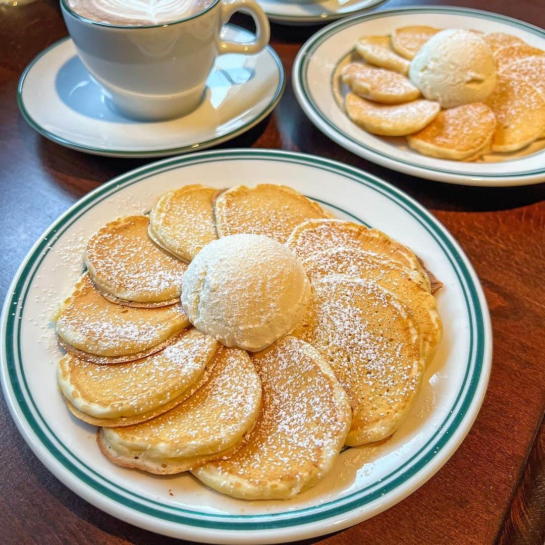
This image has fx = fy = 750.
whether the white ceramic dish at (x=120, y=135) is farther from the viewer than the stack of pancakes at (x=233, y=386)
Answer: yes
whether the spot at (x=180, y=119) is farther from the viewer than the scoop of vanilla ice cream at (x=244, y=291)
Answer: yes
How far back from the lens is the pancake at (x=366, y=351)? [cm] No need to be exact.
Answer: The pancake at (x=366, y=351) sits about 33 centimeters away.
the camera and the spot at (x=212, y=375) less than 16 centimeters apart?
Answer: no
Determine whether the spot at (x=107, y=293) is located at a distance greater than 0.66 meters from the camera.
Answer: no
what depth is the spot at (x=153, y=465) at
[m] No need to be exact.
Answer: Around 0.30 meters.
